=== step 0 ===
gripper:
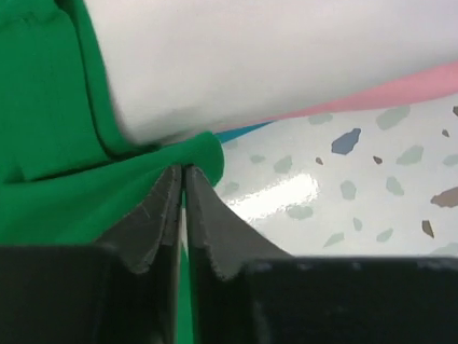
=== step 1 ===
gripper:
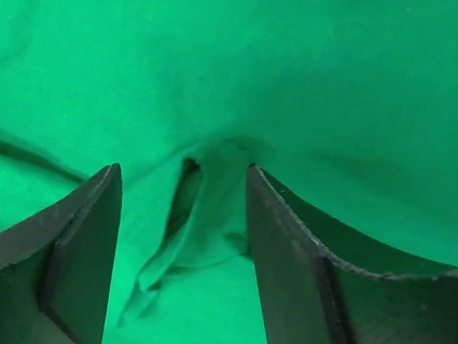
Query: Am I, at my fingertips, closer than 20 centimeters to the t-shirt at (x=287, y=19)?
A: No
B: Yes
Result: B
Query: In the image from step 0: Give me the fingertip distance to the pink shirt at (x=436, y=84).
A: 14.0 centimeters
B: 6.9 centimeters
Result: A
